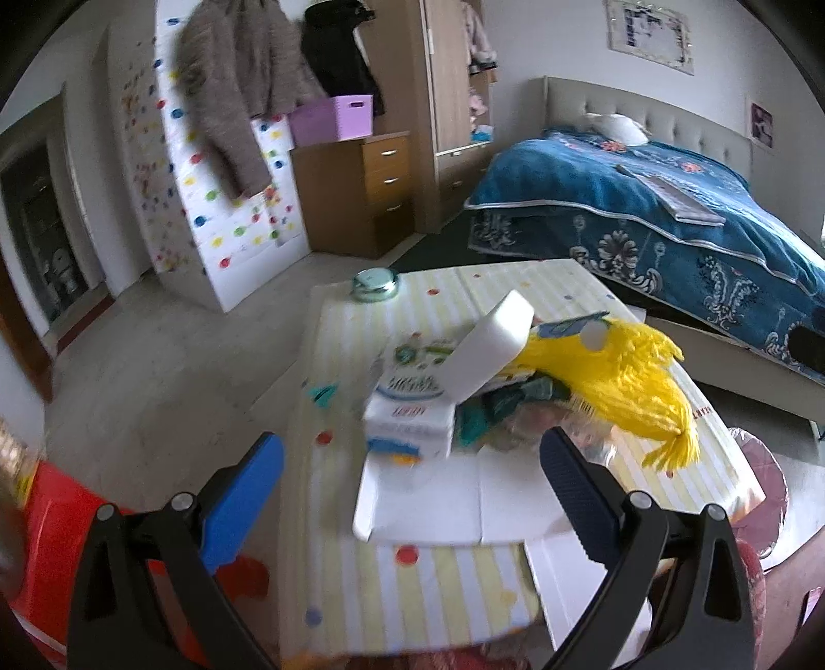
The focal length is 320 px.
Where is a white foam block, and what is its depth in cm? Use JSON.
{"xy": [495, 345], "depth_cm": 19.1}
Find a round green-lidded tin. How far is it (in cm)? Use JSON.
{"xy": [374, 286], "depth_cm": 41.1}
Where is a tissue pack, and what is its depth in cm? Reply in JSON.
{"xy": [407, 413], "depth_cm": 21.5}
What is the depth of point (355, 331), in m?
0.376
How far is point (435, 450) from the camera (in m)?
0.218
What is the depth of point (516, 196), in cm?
50.9
